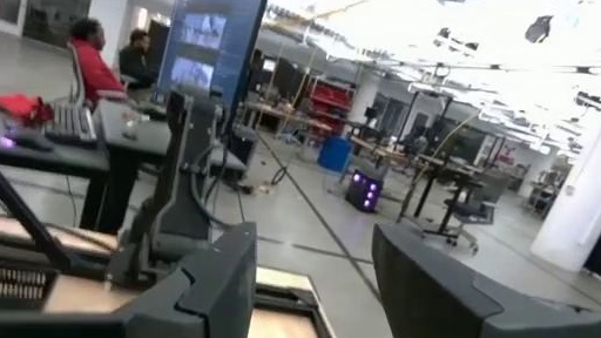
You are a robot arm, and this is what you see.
Measured from the camera, pixel [231, 235] is 0.1 m away.
The distance between the camera and pixel [365, 122] comes out to 6.0 m.
Between pixel [122, 289] and pixel [95, 223], the one more in the foreground is pixel [122, 289].
The camera is separated from pixel [527, 74] by 5.2 m.
In camera coordinates, pixel [517, 121] has a depth of 5.7 m.
The camera depth at pixel [535, 120] is 5.6 m.
